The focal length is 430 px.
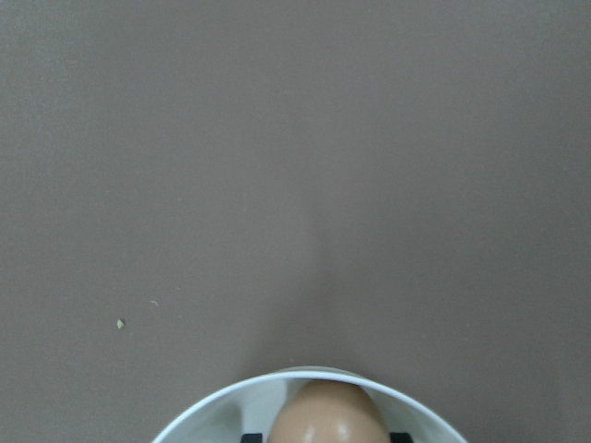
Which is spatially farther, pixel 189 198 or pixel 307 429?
pixel 189 198

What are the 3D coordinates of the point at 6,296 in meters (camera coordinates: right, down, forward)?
(-0.122, 0.031, 0.181)

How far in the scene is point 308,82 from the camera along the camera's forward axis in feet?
0.582

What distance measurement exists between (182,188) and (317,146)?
0.192 ft

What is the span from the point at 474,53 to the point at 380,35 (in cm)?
3.8

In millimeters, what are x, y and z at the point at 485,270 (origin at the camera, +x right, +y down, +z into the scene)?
(75, 19, 171)

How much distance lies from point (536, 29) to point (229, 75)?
12.6cm

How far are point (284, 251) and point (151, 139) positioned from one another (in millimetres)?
73

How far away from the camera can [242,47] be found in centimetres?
17.9

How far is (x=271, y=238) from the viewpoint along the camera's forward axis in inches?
6.92

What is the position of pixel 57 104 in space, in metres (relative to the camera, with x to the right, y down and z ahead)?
(-0.102, -0.051, 0.183)

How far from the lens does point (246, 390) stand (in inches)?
6.53

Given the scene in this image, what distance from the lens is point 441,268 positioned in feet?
0.563

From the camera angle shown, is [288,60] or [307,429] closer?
[307,429]

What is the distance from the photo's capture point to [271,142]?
0.581 feet

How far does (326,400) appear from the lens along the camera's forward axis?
150mm

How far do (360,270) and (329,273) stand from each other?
0.042 ft

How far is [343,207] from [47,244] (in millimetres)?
125

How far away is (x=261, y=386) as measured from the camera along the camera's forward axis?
16.7cm

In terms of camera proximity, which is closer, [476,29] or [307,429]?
[307,429]

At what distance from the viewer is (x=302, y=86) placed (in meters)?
0.177
